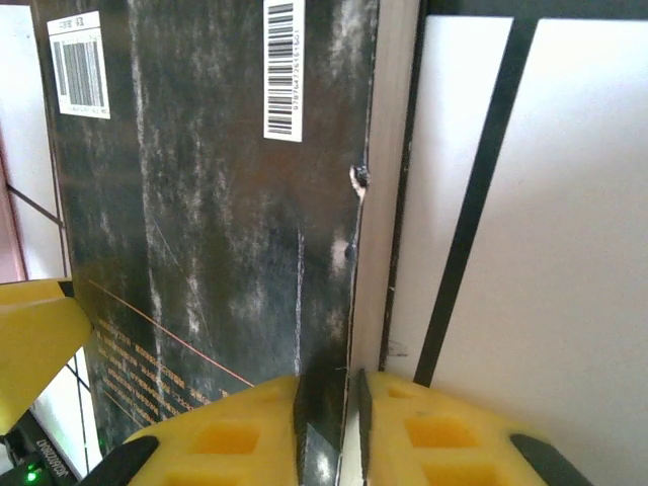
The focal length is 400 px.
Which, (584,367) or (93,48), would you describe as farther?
(93,48)

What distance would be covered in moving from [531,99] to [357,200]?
3.3cm

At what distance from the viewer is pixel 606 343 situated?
6.5 centimetres

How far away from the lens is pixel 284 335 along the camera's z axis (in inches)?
3.62

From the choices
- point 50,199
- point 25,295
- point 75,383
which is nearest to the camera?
point 25,295

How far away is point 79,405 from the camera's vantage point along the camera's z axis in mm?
253

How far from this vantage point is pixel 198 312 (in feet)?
0.367

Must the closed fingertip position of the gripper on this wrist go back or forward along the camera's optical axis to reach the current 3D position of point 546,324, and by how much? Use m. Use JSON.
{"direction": "back", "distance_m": 0.023}

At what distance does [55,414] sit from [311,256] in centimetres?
31.8

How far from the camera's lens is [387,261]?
0.281ft

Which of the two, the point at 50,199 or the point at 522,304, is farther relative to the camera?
the point at 50,199

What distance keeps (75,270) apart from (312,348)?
0.128 meters

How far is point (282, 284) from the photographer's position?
0.088 meters

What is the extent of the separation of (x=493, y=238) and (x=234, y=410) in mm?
57

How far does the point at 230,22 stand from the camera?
81 mm

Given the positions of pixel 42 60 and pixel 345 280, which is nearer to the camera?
pixel 345 280

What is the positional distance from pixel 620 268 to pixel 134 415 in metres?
0.171

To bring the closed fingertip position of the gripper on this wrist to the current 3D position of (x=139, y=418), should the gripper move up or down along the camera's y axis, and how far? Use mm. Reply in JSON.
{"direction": "down", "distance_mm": 34}

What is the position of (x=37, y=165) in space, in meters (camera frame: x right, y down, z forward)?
(-0.149, -0.043, 0.206)

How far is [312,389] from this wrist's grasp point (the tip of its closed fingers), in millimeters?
6

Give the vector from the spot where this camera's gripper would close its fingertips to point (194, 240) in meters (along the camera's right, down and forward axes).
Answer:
(-0.036, -0.036, 0.012)

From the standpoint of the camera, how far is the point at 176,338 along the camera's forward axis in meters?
0.123

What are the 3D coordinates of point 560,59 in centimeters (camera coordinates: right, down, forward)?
(3.6, -2.9, 6.1)

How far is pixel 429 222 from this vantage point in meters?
0.080

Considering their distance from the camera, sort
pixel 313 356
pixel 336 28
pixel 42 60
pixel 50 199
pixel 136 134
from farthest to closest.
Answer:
pixel 50 199, pixel 42 60, pixel 136 134, pixel 313 356, pixel 336 28

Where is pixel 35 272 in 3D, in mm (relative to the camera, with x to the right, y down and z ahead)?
(-182, 16, 250)

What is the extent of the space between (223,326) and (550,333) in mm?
76
